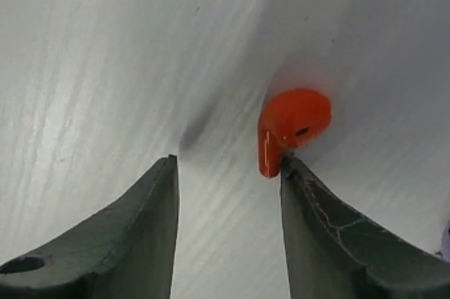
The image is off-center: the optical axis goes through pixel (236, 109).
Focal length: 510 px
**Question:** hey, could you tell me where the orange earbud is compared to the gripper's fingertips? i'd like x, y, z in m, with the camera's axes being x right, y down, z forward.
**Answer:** (0.017, -0.015, -0.016)

